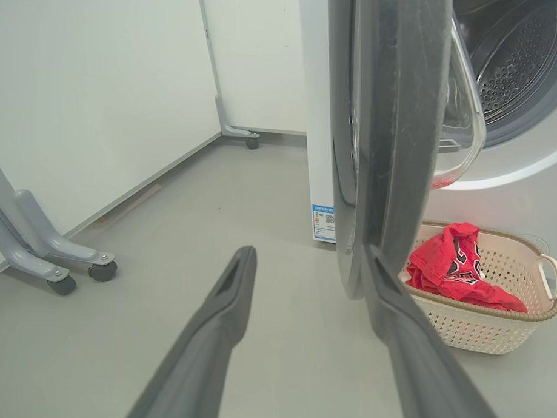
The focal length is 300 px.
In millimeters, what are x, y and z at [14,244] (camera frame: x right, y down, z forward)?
(-622, 85, 723)

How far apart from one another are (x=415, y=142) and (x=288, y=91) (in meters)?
1.08

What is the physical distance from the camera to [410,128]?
127 mm

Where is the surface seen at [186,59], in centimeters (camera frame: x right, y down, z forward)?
(-32.1, -52.7, 108.0)

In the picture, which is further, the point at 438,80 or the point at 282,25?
the point at 282,25

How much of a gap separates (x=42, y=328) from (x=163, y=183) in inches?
22.80

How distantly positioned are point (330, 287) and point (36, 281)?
66.7cm

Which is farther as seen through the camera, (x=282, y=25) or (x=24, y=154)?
(x=282, y=25)

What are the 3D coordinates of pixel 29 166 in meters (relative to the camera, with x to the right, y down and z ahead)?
(-0.588, -0.100, 0.732)

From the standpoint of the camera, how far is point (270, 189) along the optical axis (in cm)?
100.8

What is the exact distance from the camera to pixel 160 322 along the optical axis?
580mm

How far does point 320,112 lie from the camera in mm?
563

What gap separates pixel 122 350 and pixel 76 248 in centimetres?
32.0

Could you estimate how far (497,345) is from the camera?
44.9 centimetres

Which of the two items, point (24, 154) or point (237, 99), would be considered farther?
point (237, 99)

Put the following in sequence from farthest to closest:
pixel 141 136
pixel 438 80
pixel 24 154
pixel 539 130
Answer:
pixel 141 136
pixel 24 154
pixel 539 130
pixel 438 80

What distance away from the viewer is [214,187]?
103.1 cm

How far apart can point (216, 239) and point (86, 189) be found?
1.333 ft

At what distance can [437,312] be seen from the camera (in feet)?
1.44

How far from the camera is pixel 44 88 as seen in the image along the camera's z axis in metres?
0.73

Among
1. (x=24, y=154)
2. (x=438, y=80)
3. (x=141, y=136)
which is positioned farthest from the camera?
(x=141, y=136)

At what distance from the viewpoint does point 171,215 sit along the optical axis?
90.0cm

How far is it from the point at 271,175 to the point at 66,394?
0.81 m
